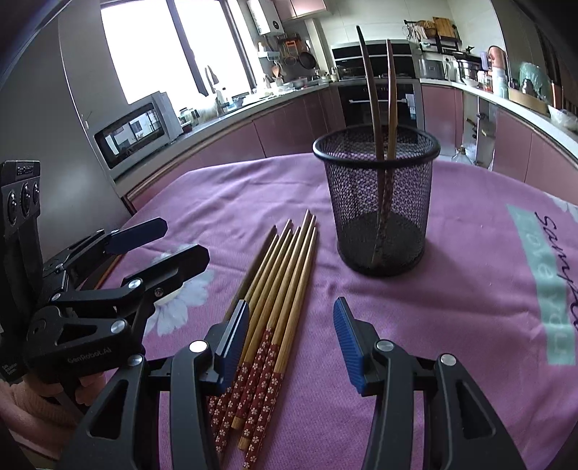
For this image, determine the depth of point (150, 177). No need to be exact. Write numbers in words. fifty-seven centimetres
Measure point (150, 177) to point (201, 87), straight line. No need to be exact. Write numbers in words. one hundred twenty-six centimetres
Work out how much farther point (158, 120) lies from the camera than point (143, 311) does. No need to be exact. Write numbers in words. fifty-eight centimetres
which is deeper point (183, 278) or point (119, 179) point (119, 179)
Point (201, 87) is how far from the camera? No need to be exact. Write numbers in words. one hundred twenty-seven centimetres
